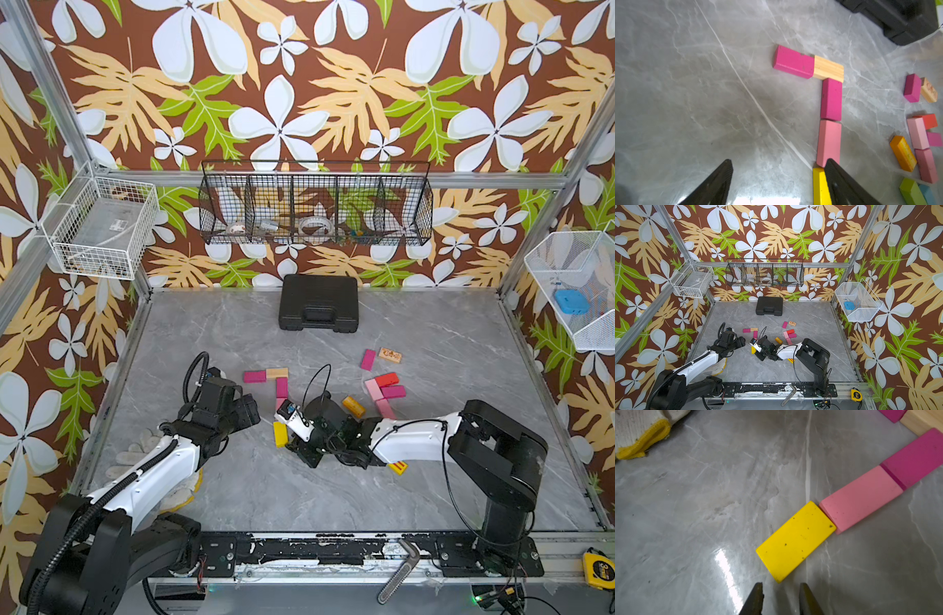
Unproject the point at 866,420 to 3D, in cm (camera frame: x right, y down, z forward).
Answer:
(9.6, -9.5, 15.0)

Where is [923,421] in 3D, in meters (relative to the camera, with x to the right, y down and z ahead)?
(0.135, -0.079, 0.127)

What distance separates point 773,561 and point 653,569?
11.7cm

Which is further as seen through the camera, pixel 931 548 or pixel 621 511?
pixel 621 511

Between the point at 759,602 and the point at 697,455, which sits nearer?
the point at 759,602

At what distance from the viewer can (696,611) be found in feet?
0.386

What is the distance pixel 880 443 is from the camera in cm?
14.0

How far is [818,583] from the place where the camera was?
11.2 centimetres

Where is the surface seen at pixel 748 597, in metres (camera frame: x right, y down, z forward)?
(-0.017, 0.045, 0.079)

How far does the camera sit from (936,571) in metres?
0.104

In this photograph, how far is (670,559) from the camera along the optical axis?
0.133 meters

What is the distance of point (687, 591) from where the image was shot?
0.123 metres

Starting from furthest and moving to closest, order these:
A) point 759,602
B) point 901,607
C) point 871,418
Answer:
point 871,418 → point 901,607 → point 759,602

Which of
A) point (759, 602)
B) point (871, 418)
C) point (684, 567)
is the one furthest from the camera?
point (871, 418)

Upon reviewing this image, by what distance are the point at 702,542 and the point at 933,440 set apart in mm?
225

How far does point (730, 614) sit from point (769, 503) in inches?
3.70

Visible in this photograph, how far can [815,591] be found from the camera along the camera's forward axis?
11.1 cm

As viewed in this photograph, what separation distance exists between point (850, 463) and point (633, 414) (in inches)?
10.33

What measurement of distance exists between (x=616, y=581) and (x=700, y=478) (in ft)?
0.385

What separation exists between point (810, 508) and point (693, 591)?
12.1 centimetres

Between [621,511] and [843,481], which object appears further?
[621,511]

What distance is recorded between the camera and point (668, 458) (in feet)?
0.552

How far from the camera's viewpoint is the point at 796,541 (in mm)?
109
